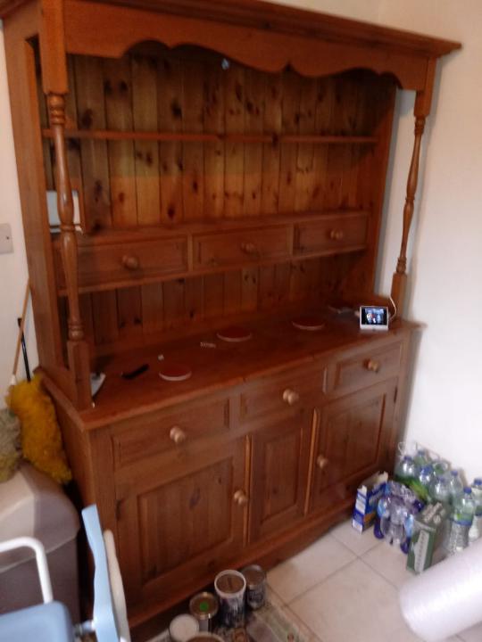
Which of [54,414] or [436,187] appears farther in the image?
[436,187]

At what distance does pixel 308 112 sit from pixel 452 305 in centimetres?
97

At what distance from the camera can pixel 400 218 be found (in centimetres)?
227

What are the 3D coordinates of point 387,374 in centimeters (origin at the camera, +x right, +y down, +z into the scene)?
(61, 23, 219)

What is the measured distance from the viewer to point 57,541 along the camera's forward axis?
152cm

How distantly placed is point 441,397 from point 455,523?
20.4 inches

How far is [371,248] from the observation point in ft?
7.48

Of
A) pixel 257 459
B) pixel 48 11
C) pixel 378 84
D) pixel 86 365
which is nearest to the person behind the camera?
pixel 48 11

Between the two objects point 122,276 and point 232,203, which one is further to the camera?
point 232,203

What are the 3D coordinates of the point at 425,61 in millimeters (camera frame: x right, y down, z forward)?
(672, -946, 1910)

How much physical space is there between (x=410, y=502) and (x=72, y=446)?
1363mm

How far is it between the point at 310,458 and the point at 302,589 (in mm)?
475

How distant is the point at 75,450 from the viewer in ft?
5.20

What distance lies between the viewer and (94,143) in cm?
162

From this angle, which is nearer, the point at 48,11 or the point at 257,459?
the point at 48,11

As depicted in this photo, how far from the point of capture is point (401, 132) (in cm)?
220

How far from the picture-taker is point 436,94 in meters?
2.04

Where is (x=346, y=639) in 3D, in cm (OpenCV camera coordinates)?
(36, 107, 176)

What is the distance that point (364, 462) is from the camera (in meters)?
2.27

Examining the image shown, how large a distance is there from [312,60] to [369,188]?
2.49ft

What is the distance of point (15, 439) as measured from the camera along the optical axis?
157cm

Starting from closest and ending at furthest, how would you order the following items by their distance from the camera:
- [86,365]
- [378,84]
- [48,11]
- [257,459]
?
[48,11], [86,365], [257,459], [378,84]

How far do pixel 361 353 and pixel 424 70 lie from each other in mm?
1069
